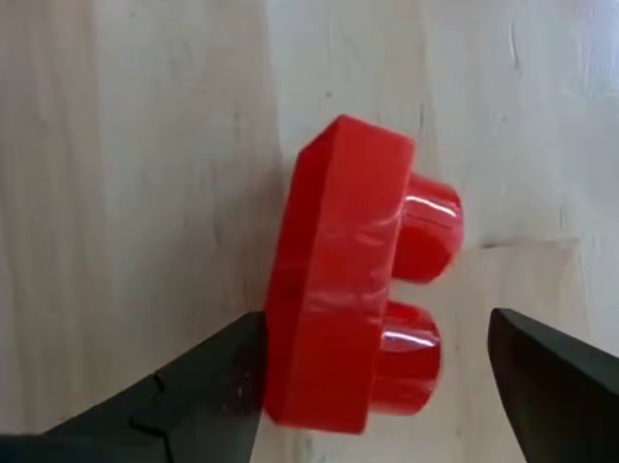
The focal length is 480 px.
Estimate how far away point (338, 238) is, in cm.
9.4
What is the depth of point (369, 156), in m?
0.098
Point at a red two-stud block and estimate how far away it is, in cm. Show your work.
Pixel: (373, 217)
Opposite edges: (336, 432), (387, 132)
Size in pixels = √((387 - 336)² + (432 - 132)²) = 304 px
Physical size ≈ 6.2 cm
Distance from the camera = focal length · physical size / size in pixels = 480 · 6.2 / 304 = 9.8 cm
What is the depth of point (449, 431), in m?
0.131
